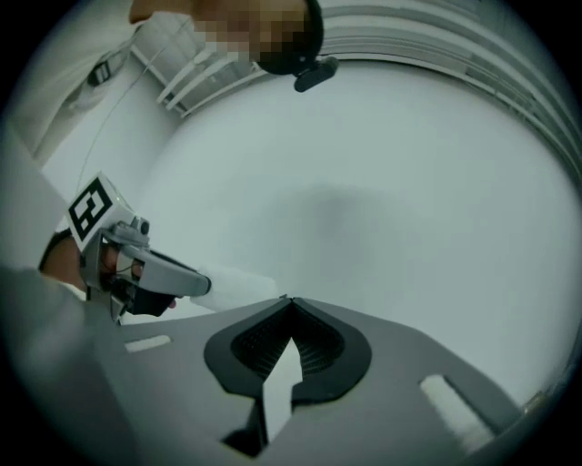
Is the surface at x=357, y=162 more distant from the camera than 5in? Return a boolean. True
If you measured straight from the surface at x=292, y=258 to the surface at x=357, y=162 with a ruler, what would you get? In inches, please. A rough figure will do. 12in.
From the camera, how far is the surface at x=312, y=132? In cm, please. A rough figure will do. 40cm.
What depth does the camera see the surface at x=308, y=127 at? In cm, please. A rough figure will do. 41cm.
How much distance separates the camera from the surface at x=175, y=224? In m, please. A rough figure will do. 0.51m.
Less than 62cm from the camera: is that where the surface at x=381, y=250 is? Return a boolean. True
